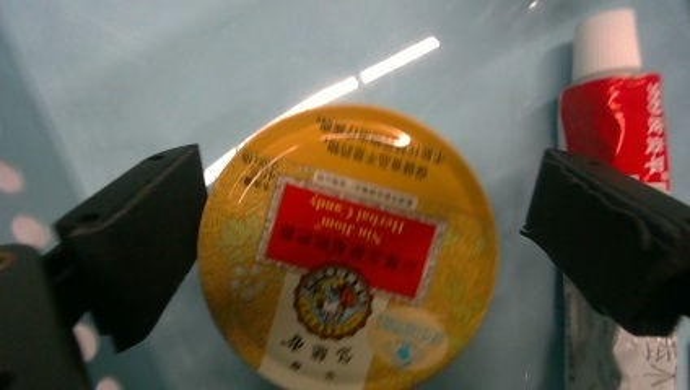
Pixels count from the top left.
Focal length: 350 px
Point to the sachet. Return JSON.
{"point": null}
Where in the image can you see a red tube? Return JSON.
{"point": [614, 114]}
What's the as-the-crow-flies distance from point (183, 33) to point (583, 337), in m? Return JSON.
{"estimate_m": 0.144}
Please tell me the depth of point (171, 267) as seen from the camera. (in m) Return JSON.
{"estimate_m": 0.073}
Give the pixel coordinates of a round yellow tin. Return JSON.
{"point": [345, 247]}
